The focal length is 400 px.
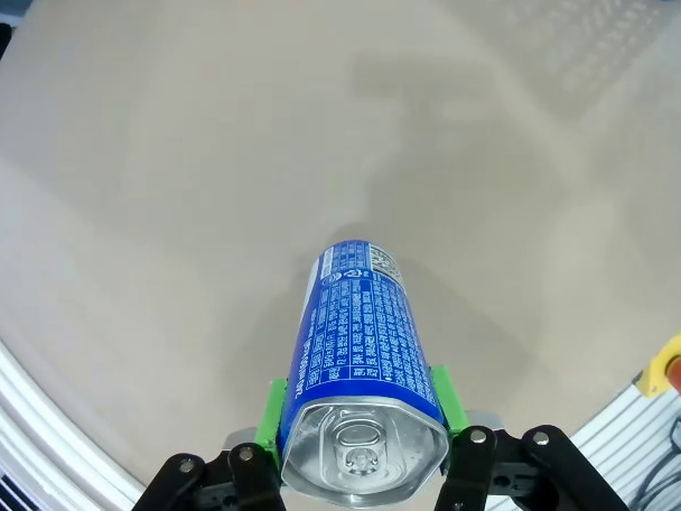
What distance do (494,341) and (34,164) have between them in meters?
0.391

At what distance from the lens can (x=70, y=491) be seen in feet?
1.184

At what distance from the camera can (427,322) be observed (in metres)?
0.263

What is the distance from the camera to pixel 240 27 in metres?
0.229

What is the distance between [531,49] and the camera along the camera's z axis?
213 mm

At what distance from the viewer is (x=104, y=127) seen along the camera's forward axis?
0.254 metres

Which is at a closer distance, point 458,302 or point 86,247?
point 458,302

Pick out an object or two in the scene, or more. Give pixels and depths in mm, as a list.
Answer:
- can (361, 345): 128 mm

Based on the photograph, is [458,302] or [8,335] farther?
[8,335]

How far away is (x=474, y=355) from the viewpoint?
0.265 meters

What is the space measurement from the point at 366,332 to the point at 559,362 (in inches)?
7.96

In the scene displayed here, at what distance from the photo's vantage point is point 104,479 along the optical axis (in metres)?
0.340

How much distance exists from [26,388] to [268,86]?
1.280 feet

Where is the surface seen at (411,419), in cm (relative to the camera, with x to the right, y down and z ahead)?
(2.0, 4.7, 10.9)

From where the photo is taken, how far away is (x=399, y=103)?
232mm

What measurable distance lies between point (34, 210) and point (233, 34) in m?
0.224

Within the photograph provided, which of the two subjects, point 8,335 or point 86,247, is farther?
point 8,335

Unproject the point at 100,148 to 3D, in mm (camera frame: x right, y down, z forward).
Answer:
(-178, -82, 259)
